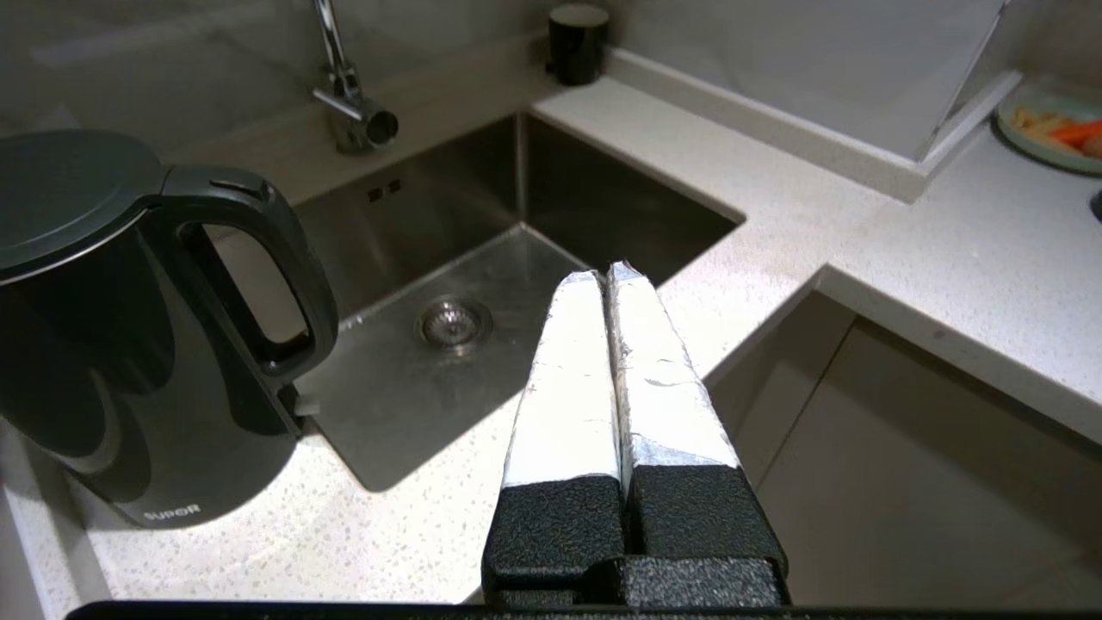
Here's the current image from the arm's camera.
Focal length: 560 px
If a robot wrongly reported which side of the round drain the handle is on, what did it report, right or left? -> Right
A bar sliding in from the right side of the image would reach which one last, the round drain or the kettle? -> The kettle
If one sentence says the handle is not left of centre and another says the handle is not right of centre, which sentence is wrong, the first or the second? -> The first
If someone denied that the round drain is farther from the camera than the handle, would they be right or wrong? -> Wrong
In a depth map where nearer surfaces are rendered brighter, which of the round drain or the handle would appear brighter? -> The handle
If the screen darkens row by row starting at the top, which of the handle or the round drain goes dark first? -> The handle
